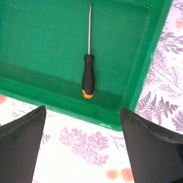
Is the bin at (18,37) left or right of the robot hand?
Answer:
left
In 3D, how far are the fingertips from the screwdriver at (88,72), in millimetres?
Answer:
157mm
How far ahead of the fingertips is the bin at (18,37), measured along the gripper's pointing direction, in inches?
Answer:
8.6in
